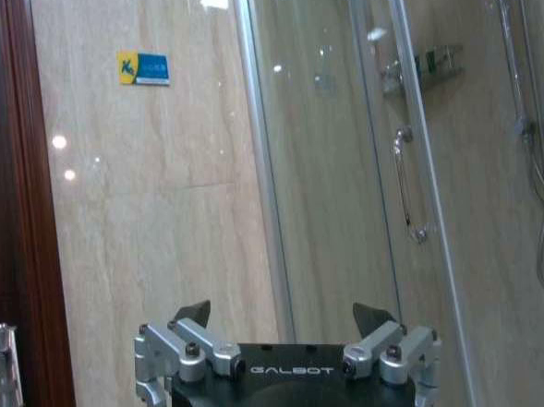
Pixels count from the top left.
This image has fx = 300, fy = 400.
The range from the camera to the spot at (18,69) is 625 mm.
The range from the camera to the spot at (486,6) is 1133 mm.
From the lens, the spot at (138,46) is about 771 mm away.
